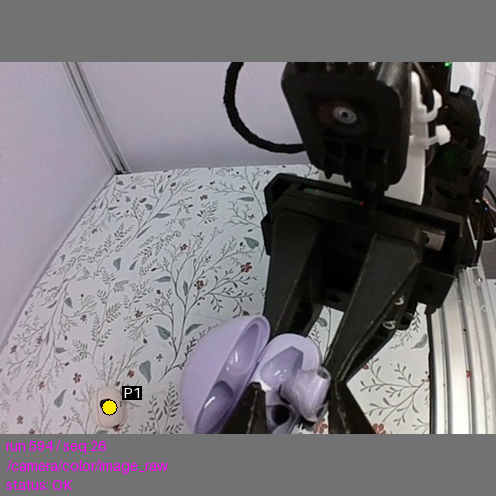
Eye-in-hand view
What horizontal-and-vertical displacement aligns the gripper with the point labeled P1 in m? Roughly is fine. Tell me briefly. Shift it 0.23 meters to the left and 0.24 meters down.
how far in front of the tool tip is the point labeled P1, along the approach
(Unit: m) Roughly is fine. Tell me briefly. 0.12 meters along the approach axis.
